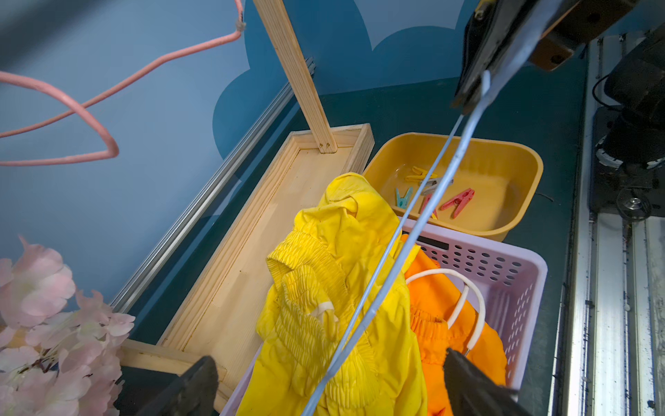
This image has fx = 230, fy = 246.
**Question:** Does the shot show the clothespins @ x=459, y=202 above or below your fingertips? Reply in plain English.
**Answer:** The clothespins @ x=459, y=202 appears above the fingertips in the shot.

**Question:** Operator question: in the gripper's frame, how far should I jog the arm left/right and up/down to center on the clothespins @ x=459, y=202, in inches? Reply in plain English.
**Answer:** Go 8.7 inches right and 2.2 inches down.

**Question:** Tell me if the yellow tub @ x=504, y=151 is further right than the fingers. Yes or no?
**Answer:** yes

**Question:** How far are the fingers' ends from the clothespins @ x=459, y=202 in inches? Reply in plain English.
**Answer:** 15.0 inches in a straight line.

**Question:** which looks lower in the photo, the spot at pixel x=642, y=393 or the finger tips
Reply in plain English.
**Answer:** The spot at pixel x=642, y=393 is lower in the photo.

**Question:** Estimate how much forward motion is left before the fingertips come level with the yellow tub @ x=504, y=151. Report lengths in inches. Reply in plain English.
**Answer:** Something like 12.0 inches.

